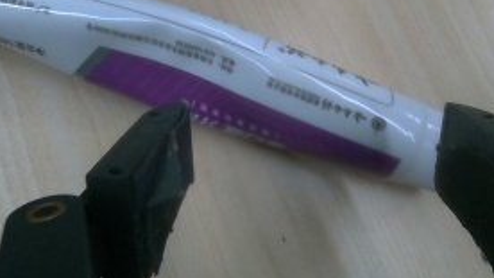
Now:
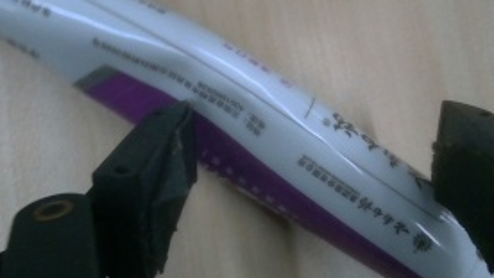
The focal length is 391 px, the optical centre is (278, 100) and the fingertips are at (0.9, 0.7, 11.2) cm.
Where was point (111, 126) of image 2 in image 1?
[108, 109]
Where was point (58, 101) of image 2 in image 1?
[60, 98]
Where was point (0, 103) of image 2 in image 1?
[11, 108]
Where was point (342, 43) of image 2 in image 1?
[287, 13]
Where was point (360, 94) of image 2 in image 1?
[309, 44]
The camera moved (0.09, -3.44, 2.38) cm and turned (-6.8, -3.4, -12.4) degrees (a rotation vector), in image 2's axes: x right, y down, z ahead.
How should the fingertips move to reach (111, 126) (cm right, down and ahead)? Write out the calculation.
Match in image 1: (108, 109)
Lens distortion: small
With the camera's turn undone = (108, 109) rotated by (6.8, 3.4, 12.4) degrees = (140, 29)
Disparity in y = 29 - 126 = -97 px
Pixels from centre = 29 - 100 = -71 px
Depth = (focal length · move down - pixels from centre · move ahead) / disparity = (391 · (-3.44) - (-71) · 2.38) / (-97) = (-1345.04 - (-168.98)) / (-97) = -1176.06 / (-97) = 12.1 cm
Right of the camera = (x - centre x) · depth / focal length = (111 - 278) · 12.1 / 391 = -5.2 cm
Down from the camera = (y - centre y) · depth / focal length = (126 - 100) · 12.1 / 391 = 0.8 cm
Offset = (right, down, depth) - fingertips = (-5.2, 0.8, 12.1) - (0.9, 0.7, 11.2) = (-6.1, 0.1, 0.9) cm
Would the fingertips close on that exact spot? no
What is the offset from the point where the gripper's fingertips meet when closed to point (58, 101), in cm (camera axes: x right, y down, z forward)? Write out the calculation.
Match in image 1: (60, 98)
Lens distortion: small
With the camera's turn undone = (60, 98) rotated by (6.8, 3.4, 12.4) degrees = (97, 9)
Disparity in y = 9 - 101 = -92 px
Pixels from centre = 9 - 100 = -91 px
Depth = (focal length · move down - pixels from centre · move ahead) / disparity = (391 · (-3.44) - (-91) · 2.38) / (-92) = (-1345.04 - (-216.58)) / (-92) = -1128.46 / (-92) = 12.3 cm
Right of the camera = (x - centre x) · depth / focal length = (58 - 278) · 12.3 / 391 = -6.9 cm
Down from the camera = (y - centre y) · depth / focal length = (101 - 100) · 12.3 / 391 = 0.0 cm
Offset = (right, down, depth) - fingertips = (-6.9, 0.0, 12.3) - (0.9, 0.7, 11.2) = (-7.8, -0.7, 1.1) cm
Would the fingertips close on that exact spot? no
